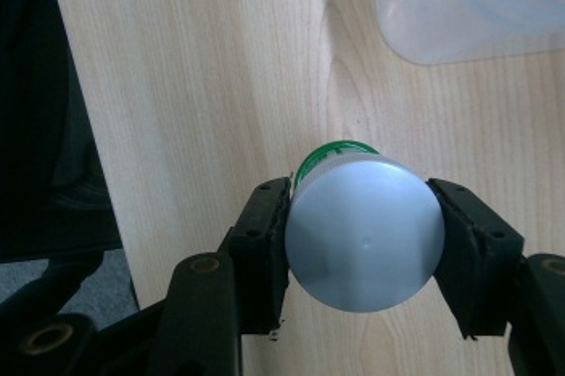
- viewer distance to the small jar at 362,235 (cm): 9
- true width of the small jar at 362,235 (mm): 40
